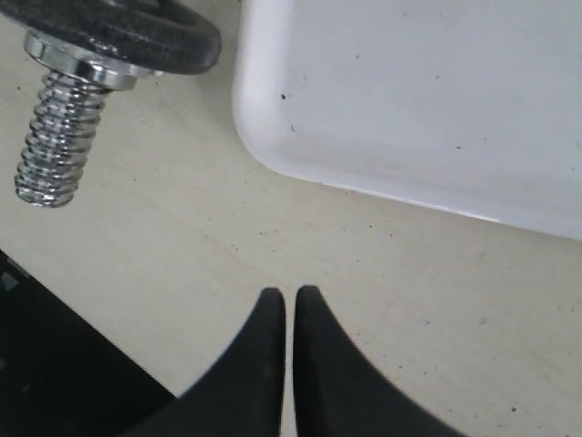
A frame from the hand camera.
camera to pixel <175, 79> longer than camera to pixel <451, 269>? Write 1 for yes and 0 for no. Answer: 1
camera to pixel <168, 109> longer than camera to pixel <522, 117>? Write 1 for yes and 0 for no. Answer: 1
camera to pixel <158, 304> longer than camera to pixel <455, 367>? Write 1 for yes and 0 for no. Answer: 1
